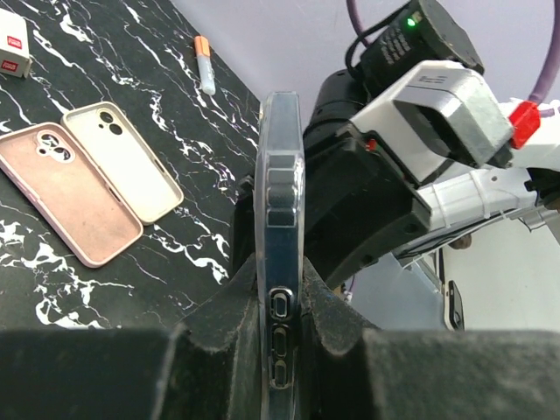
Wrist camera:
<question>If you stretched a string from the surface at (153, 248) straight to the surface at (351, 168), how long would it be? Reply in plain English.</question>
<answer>My estimate is 30.5 centimetres.</answer>
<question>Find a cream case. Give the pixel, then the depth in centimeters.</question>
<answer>(124, 161), 44.8 centimetres</answer>
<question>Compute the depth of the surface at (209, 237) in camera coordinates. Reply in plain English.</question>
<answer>Around 49.7 centimetres.</answer>
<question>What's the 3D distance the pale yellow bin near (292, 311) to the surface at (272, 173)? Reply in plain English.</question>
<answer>This image doesn't seem to have a pale yellow bin in it.</answer>
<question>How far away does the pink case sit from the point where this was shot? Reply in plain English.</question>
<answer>The pink case sits about 38.0 centimetres away.</answer>
